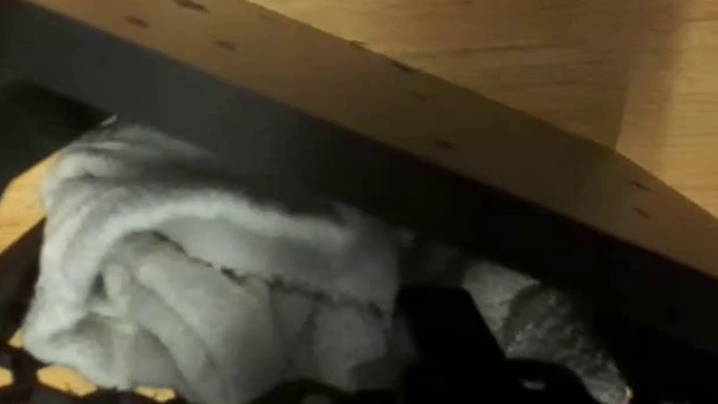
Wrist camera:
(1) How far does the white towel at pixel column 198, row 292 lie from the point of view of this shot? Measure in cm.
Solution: 16.4
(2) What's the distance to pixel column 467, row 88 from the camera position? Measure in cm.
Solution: 24.7
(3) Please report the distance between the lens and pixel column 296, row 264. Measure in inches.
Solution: 6.5
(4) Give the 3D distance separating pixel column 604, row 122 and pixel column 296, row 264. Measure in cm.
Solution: 12.3
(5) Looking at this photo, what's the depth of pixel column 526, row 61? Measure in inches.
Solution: 9.7
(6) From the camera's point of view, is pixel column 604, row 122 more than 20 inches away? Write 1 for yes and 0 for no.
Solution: 0
